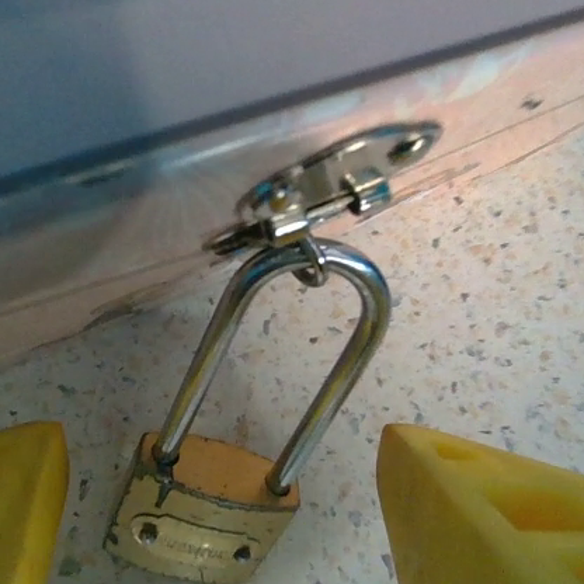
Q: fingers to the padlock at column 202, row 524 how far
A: ~1.3cm.
